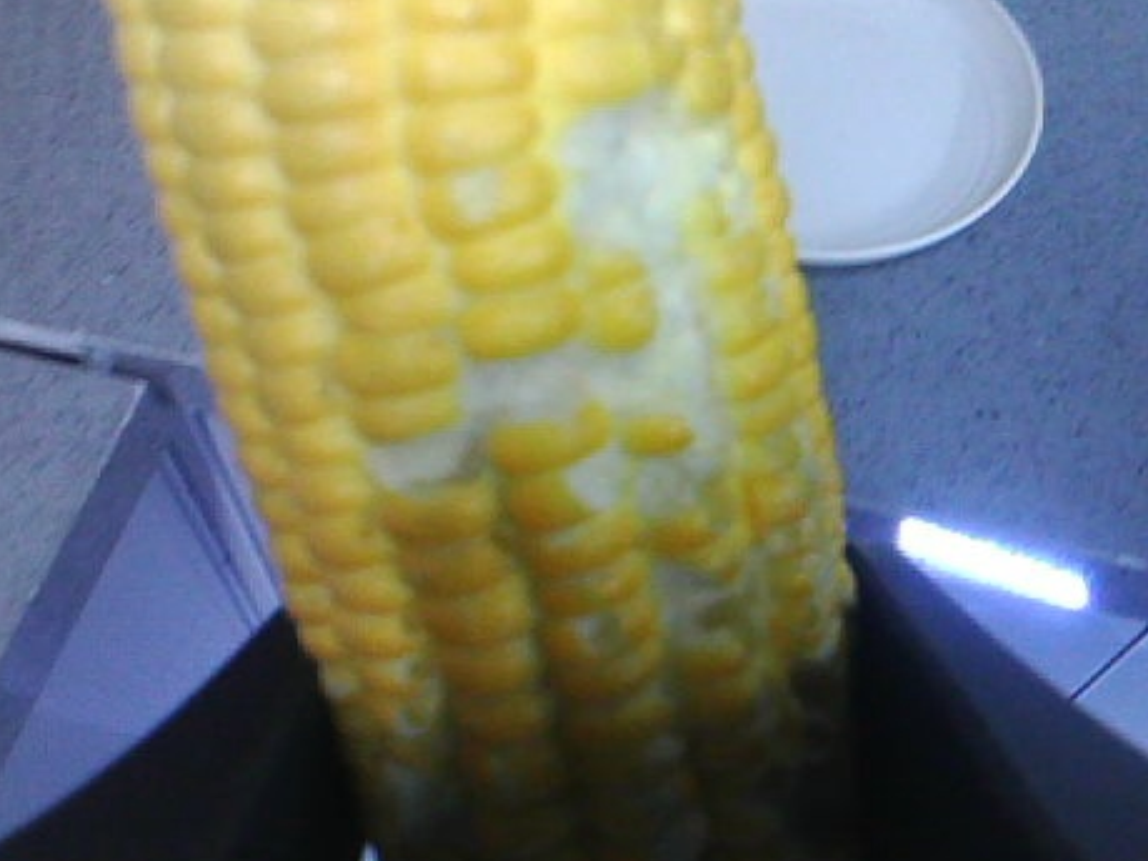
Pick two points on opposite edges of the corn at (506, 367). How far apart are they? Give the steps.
Actual size ≈ 4.2 cm
Edge pixels: (238, 433), (804, 294)
Apparent size = √((804 - 238)² + (433 - 294)²) = 583 px
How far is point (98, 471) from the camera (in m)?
0.44
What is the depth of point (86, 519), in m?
0.44
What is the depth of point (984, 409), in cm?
46.7
